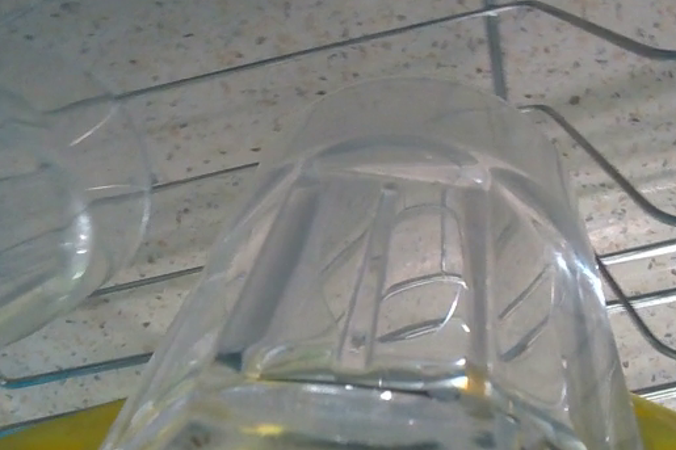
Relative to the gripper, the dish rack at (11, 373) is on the left.
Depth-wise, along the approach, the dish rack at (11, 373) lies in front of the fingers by 9.3 cm.
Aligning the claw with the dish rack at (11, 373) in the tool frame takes 15.0 cm left and 7.8 cm down.
